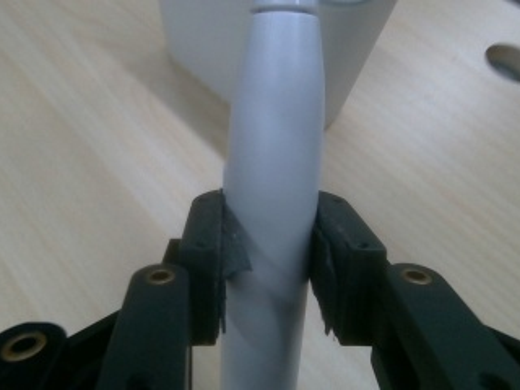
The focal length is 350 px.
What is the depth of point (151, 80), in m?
0.271
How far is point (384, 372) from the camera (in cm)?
6.9
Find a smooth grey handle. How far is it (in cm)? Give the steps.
Pixel: (272, 163)
Edge pixels: (223, 191), (316, 198)
Size in the image = sqrt((316 - 223)^2 + (198 - 191)^2) = 93 px
Real size: about 2.4 cm
Distance = focal length * real size / size in the image = 350 * 2.4 / 93 = 9.0 cm
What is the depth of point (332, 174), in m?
0.244
